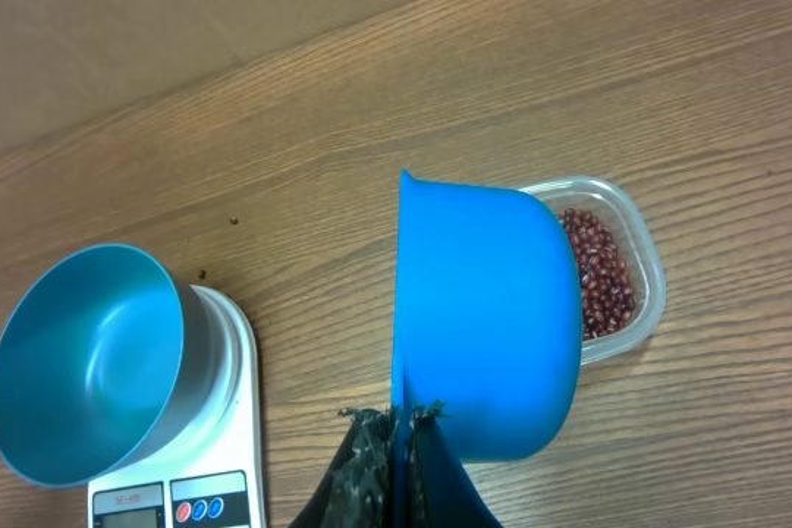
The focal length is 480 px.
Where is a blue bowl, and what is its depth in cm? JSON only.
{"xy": [100, 374], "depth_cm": 39.2}
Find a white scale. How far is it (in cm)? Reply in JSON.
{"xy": [188, 489], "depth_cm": 36.4}
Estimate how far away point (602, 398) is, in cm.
32.9
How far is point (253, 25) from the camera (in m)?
0.487
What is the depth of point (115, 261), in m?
0.366
